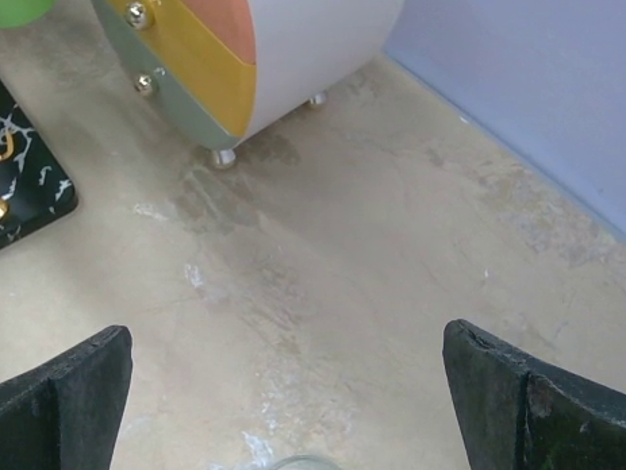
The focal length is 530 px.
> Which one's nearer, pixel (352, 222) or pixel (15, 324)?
pixel (15, 324)
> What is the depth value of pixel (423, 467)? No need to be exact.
about 17 in
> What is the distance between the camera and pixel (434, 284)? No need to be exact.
about 20 in
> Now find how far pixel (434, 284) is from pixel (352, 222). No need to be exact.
about 4 in
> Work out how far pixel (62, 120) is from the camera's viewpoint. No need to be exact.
about 20 in
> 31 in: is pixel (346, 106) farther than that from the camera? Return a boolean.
false
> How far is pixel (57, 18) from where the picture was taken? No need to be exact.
about 22 in
